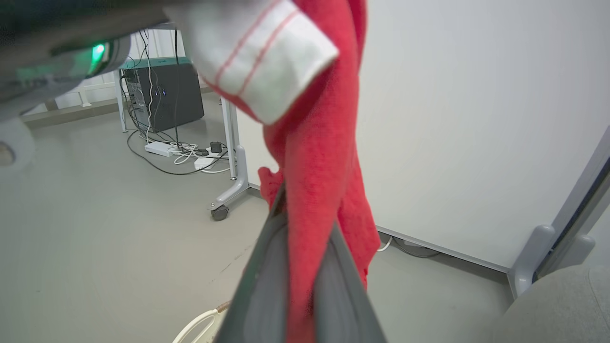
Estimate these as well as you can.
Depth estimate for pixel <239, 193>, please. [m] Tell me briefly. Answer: From where the picture was taken, pixel <239, 193> is about 1.064 metres away.
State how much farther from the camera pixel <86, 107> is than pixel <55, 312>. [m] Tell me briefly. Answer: Pixel <86, 107> sits deeper in the scene than pixel <55, 312>, by 1.551 metres.
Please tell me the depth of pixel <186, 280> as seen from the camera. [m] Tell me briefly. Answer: Pixel <186, 280> appears at a camera distance of 0.667 metres.
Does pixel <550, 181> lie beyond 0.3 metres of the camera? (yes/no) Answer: yes
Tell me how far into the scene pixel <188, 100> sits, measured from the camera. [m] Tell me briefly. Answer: Pixel <188, 100> has a depth from the camera of 2.023 metres.
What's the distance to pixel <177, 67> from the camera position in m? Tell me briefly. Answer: The camera sees pixel <177, 67> at a depth of 1.807 metres.
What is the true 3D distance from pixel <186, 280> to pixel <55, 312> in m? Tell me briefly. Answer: The 3D distance between pixel <186, 280> and pixel <55, 312> comes to 0.331 metres.
